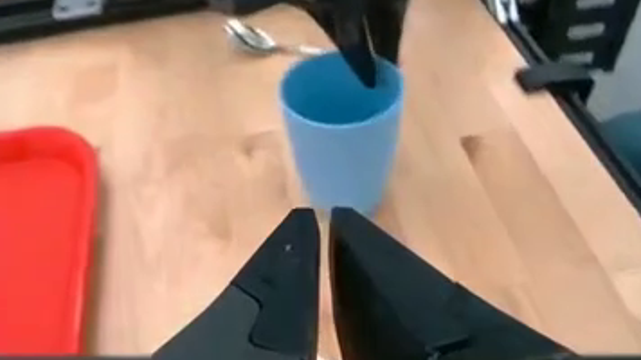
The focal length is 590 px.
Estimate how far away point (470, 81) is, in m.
0.50
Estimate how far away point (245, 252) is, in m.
0.40
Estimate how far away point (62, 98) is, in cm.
54.5
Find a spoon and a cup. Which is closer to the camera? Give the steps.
Spoon: pixel (249, 38), depth ≈ 56.2 cm
Cup: pixel (361, 126), depth ≈ 33.9 cm
Depths: 33.9 < 56.2
Closer: cup
